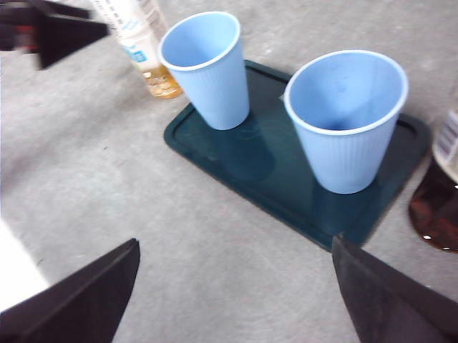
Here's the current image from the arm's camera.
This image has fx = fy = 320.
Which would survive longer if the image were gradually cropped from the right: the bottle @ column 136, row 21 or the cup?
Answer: The bottle.
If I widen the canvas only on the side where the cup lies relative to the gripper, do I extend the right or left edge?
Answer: Right.
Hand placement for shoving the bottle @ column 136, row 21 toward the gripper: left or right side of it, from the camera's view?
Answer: Left.
